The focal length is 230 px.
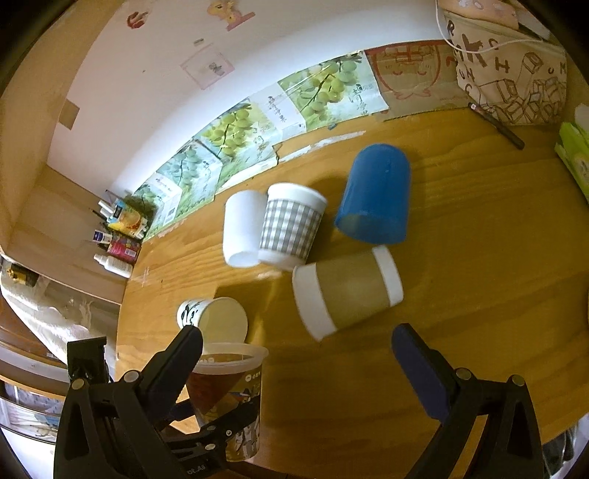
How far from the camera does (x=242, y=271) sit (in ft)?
1.017

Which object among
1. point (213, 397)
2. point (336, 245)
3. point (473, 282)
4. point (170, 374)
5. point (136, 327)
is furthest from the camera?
point (136, 327)

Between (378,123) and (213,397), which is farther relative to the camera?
(378,123)

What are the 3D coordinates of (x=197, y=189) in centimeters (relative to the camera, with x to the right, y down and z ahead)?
(-23.2, -16.3, 47.4)

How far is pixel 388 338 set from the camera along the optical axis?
192 millimetres

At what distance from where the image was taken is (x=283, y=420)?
206 mm

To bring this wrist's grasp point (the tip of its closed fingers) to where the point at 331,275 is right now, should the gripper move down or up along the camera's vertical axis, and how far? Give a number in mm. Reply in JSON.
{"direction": "up", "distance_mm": 25}

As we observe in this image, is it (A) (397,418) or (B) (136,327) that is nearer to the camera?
(A) (397,418)

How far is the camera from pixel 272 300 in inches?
10.59

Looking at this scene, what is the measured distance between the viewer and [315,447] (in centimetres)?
17.8

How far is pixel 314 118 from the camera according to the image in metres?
0.359

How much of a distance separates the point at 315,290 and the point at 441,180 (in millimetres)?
197

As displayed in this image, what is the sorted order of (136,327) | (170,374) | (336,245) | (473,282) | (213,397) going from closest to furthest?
(170,374) → (213,397) → (473,282) → (336,245) → (136,327)

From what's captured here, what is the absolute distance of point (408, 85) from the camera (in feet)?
0.898

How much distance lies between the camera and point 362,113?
31.1 centimetres

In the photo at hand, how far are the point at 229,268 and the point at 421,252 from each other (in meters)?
0.254

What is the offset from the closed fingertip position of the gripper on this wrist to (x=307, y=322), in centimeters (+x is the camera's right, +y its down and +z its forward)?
(0.6, 1.1, 4.1)

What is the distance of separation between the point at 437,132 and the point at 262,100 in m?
0.290

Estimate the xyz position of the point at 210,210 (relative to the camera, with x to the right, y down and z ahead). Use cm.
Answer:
(-17.1, -9.6, 41.1)

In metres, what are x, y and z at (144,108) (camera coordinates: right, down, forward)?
(-0.298, -0.294, 0.291)

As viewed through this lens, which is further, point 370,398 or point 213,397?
point 370,398

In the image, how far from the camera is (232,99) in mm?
317

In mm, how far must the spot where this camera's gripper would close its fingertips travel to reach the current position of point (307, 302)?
43

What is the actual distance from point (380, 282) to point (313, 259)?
109 millimetres

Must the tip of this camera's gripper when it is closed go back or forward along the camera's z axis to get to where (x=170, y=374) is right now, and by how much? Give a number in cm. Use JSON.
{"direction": "back", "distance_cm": 5.7}

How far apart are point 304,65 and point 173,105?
24.8cm

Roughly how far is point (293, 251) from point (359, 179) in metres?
0.096
